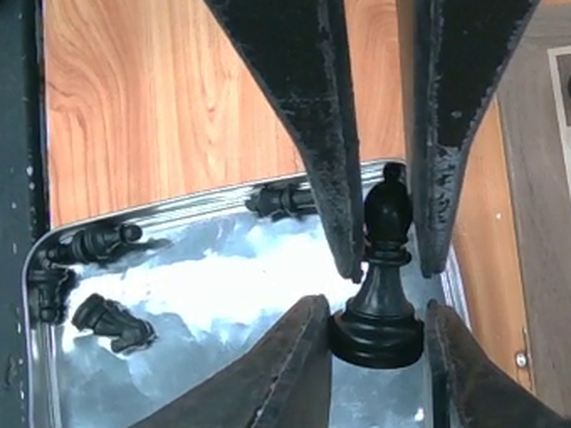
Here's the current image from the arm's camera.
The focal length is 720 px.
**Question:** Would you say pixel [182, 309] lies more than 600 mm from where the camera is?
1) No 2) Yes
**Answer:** 1

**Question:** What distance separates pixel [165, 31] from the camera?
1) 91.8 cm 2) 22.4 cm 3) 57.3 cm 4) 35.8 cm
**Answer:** 4

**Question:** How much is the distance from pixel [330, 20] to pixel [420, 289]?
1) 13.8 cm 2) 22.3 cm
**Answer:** 2

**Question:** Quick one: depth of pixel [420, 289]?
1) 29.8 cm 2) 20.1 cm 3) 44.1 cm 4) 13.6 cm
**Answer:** 1

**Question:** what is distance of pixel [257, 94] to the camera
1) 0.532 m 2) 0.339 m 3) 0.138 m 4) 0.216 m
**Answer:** 2

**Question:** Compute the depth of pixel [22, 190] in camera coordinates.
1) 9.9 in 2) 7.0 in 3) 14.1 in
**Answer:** 3

